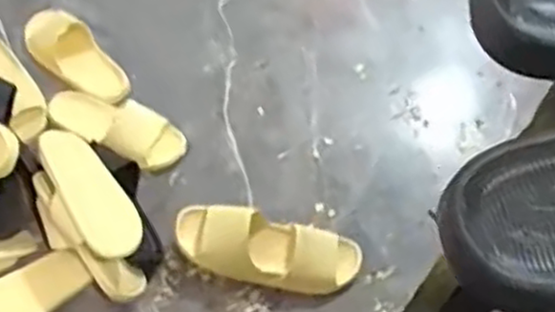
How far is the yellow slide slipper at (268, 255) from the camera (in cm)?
122.9
